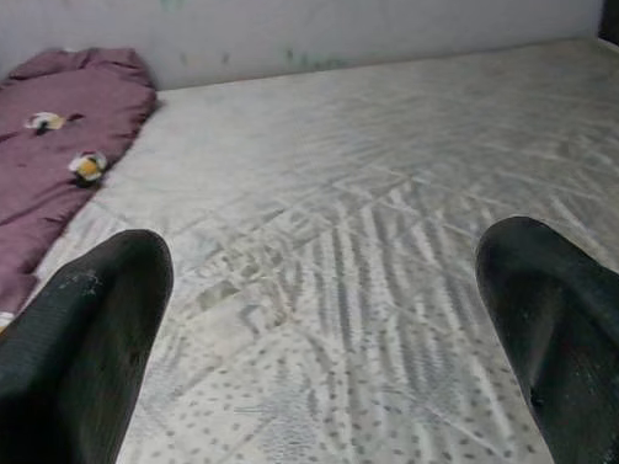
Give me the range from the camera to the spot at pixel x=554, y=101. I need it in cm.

approximately 103.6 centimeters

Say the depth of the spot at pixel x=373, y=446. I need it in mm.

approximately 461 millimeters

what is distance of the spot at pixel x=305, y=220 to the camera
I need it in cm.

approximately 78.1 centimeters

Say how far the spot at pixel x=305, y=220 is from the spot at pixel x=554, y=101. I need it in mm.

approximately 619 millimeters

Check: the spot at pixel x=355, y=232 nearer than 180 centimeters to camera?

yes

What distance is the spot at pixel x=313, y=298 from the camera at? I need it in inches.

approximately 24.9 inches

